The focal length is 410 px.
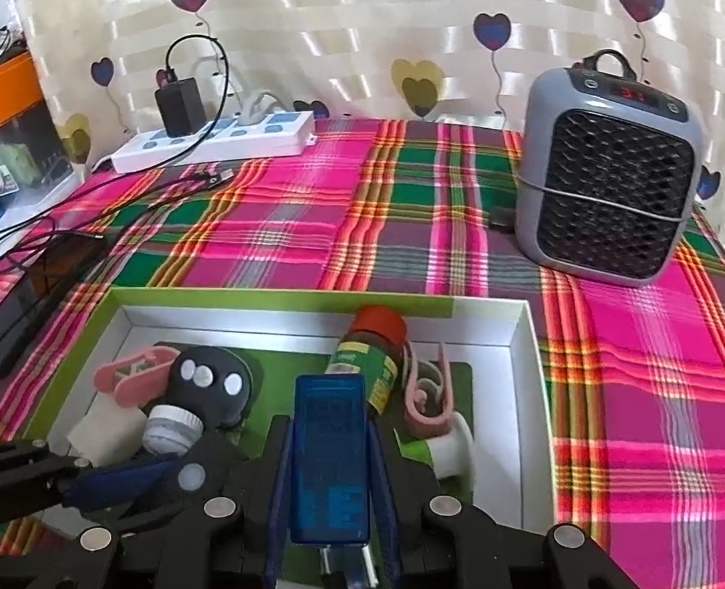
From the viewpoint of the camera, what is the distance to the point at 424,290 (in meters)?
0.249

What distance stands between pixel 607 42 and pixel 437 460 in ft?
1.522

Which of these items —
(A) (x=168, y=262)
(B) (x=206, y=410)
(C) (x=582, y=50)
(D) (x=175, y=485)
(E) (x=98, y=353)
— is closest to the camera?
(D) (x=175, y=485)

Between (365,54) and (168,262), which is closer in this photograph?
(168,262)

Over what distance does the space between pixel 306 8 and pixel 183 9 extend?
157 mm

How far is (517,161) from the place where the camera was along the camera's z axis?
37.9 centimetres

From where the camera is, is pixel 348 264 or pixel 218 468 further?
pixel 348 264

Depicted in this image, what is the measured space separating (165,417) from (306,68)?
0.424 metres

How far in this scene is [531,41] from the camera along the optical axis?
355 mm

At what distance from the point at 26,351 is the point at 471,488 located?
0.312 metres

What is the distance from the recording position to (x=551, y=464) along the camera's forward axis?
13.1cm

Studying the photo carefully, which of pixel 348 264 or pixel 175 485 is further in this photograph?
pixel 348 264

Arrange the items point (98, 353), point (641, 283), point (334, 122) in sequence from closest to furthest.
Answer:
1. point (98, 353)
2. point (641, 283)
3. point (334, 122)

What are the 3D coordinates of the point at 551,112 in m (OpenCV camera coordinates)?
(0.104, -0.100, 0.191)

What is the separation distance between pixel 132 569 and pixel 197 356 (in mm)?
141

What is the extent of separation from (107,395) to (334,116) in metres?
0.419

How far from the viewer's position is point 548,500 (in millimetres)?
125

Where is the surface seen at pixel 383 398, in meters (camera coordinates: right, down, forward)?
(0.009, 0.044, 0.170)

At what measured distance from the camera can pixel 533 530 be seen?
0.131 metres

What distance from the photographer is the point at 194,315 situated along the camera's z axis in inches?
8.66

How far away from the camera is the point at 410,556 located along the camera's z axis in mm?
65

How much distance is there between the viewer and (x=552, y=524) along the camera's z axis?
4.54 inches

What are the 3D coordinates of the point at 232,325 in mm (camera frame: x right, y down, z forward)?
(-73, 17, 221)
